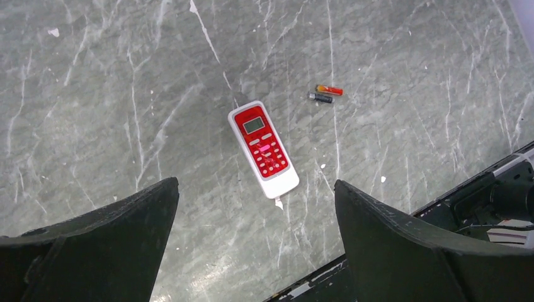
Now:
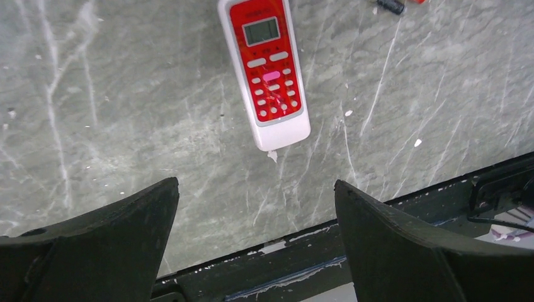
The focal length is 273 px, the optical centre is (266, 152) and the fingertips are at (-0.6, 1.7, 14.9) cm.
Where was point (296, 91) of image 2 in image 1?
[282, 154]
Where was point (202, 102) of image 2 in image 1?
[226, 174]
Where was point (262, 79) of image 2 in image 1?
[259, 150]
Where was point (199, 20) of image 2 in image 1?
[219, 127]
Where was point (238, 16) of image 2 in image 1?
[239, 119]
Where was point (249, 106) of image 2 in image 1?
[254, 168]
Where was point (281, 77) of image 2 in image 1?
[270, 147]
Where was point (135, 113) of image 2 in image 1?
[185, 187]
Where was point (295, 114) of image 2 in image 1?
[285, 169]
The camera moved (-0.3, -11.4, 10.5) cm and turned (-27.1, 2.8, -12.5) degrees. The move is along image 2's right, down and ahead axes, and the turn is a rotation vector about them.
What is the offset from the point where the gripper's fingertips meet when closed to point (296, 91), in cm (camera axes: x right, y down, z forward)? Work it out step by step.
Match in image 1: (282, 154)
Lens distortion: small
Corrected for the turn = (282, 154) rotated by (27.1, -2.8, 12.5) degrees = (284, 19)
Shift in y = 19 - 91 = -72 px
Pixels from centre = 19 - 152 = -133 px
Depth = (focal length · move down - pixels from centre · move ahead) / shift = (273 · (-11.4) - (-133) · 10.5) / (-72) = (-3112.2 - (-1396.5)) / (-72) = -1715.7 / (-72) = 23.8 cm
Right of the camera = (x - centre x) · depth / focal length = (296 - 266) · 23.8 / 273 = 2.6 cm
Down from the camera = (y - centre y) · depth / focal length = (91 - 152) · 23.8 / 273 = -5.3 cm
From the fingertips = (right, down, depth) - fingertips = (2.6, -5.3, 23.8) - (-0.6, 1.7, 14.9) = (3.2, -7.0, 8.9) cm
Between the fingers? no
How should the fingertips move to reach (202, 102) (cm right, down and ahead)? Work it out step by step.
Match in image 1: (226, 174)
Lens distortion: small
Corrected for the turn = (226, 174) rotated by (27.1, -2.8, 12.5) degrees = (219, 27)
Shift in y = 27 - 102 = -75 px
Pixels from centre = 27 - 152 = -125 px
Depth = (focal length · move down - pixels from centre · move ahead) / shift = (273 · (-11.4) - (-125) · 10.5) / (-75) = (-3112.2 - (-1312.5)) / (-75) = -1799.7 / (-75) = 24.0 cm
Right of the camera = (x - centre x) · depth / focal length = (202 - 266) · 24.0 / 273 = -5.6 cm
Down from the camera = (y - centre y) · depth / focal length = (102 - 152) · 24.0 / 273 = -4.4 cm
From the fingertips = (right, down, depth) - fingertips = (-5.6, -4.4, 24.0) - (-0.6, 1.7, 14.9) = (-5.0, -6.1, 9.1) cm
Between the fingers? no
